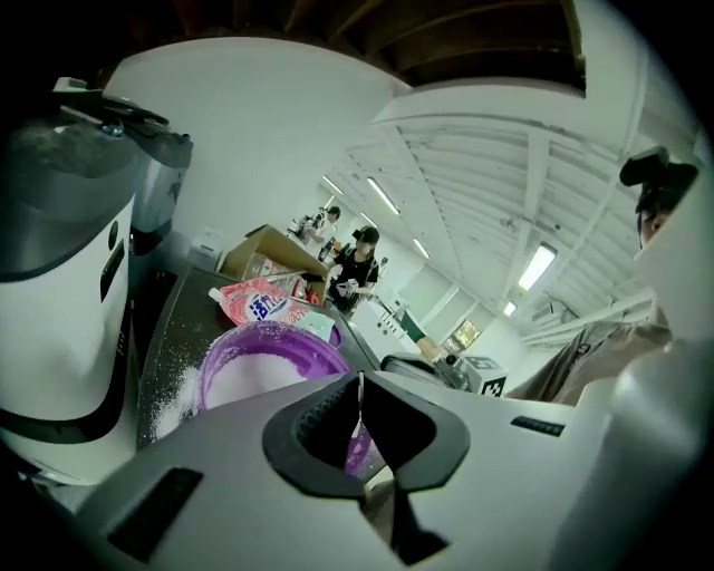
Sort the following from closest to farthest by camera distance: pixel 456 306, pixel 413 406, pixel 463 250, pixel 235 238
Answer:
pixel 413 406 < pixel 235 238 < pixel 463 250 < pixel 456 306

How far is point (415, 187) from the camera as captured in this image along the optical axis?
8.731ft

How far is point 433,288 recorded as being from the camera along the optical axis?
5090mm

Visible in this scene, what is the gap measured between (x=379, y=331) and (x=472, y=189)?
2570 millimetres

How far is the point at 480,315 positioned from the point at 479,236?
2789 mm

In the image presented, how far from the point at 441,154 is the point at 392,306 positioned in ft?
14.007

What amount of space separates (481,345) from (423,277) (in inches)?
106.97

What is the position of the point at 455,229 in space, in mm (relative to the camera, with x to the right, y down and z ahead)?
(1943, -1160, 2911)

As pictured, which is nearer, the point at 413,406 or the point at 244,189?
the point at 413,406

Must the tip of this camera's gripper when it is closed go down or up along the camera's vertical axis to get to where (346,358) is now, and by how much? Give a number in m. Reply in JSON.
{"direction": "down", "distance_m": 0.164}

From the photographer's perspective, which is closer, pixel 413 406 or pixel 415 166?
pixel 413 406

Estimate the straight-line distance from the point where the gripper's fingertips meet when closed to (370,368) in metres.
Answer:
0.473

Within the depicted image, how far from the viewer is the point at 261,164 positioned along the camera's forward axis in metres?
0.858

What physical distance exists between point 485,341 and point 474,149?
14.859 feet

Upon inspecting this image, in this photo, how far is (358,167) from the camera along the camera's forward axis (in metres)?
3.350

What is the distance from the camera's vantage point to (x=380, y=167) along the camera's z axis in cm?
278.4

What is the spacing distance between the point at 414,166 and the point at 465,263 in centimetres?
273.0

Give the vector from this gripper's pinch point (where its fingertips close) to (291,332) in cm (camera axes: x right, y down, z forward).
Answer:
(-8.8, 0.2, 8.5)

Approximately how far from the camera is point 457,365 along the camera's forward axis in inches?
8.76

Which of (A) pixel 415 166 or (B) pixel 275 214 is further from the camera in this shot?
(A) pixel 415 166

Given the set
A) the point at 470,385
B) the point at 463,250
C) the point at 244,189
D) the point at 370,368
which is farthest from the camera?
the point at 463,250

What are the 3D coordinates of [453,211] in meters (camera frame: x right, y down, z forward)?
(1.653, -1.315, 2.485)

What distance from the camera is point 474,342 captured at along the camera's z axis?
156.12 inches

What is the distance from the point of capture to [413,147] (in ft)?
5.920

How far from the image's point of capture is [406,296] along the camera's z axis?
532.6 centimetres

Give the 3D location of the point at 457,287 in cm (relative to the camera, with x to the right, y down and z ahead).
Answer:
(315.9, -3.2, 476.6)

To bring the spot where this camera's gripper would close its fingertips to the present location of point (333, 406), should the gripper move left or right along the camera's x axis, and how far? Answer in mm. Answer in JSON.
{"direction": "left", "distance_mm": 20}
